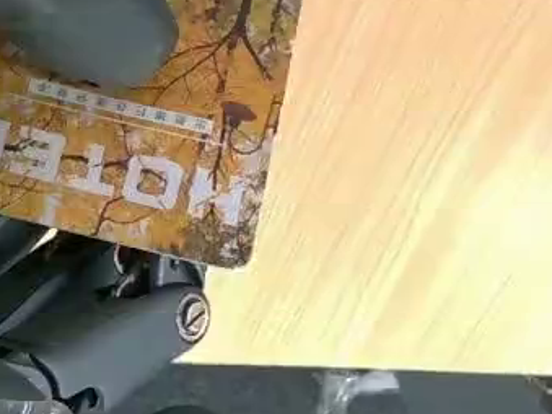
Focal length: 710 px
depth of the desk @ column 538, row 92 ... 32.1 centimetres
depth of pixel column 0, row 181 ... 11.3 centimetres
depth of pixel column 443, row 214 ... 33.5 centimetres
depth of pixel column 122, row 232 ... 11.7 centimetres
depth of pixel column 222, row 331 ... 30.9 centimetres
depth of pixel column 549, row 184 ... 35.9 centimetres
